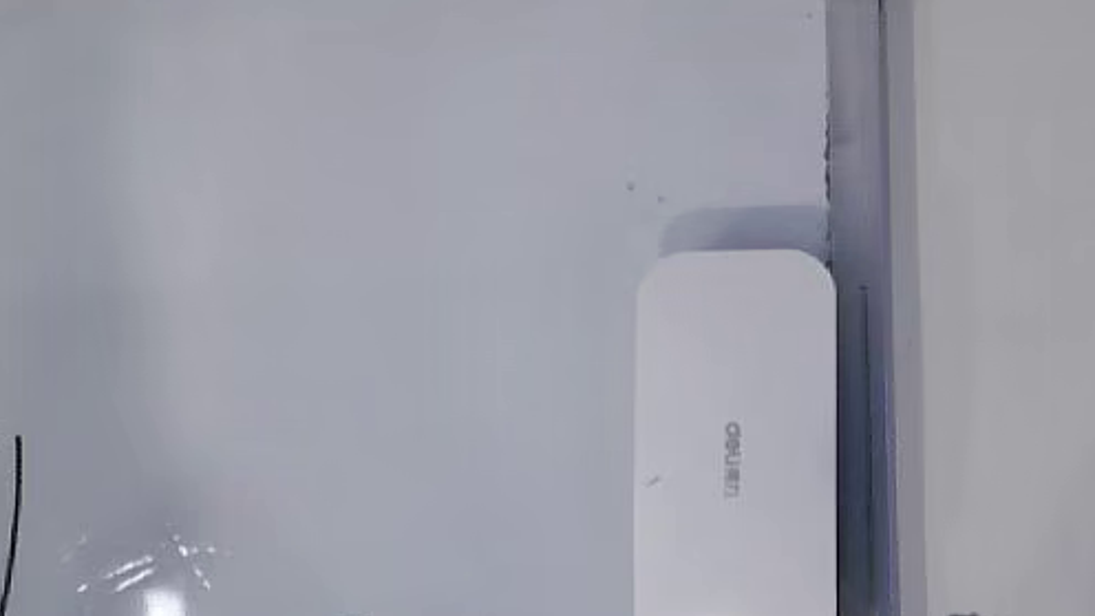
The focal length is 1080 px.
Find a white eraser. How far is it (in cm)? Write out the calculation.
Pixel: (734, 394)
Edges: (636, 462), (835, 462)
Size in pixels = 835 - 636 = 199 px
Physical size ≈ 6.7 cm
Distance = focal length × physical size / size in pixels = 1080 × 6.7 / 199 = 36.4 cm
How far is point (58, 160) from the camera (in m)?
0.401
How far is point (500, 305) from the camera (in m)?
0.376
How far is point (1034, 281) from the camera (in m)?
0.355
